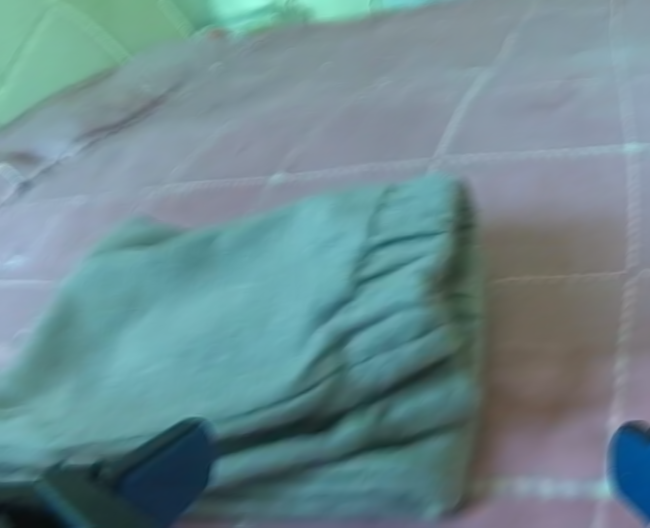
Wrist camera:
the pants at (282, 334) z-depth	28.1 centimeters
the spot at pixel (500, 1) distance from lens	104.4 centimeters
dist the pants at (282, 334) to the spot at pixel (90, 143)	76.0 centimeters
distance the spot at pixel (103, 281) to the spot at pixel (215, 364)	15.3 centimeters
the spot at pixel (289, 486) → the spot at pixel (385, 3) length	176.3 centimeters
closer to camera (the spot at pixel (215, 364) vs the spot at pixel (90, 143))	the spot at pixel (215, 364)
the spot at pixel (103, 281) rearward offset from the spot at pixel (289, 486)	16.1 centimeters
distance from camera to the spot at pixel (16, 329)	47.5 centimeters
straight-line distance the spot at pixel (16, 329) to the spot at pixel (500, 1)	98.0 centimeters
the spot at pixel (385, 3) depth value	175.1 centimeters
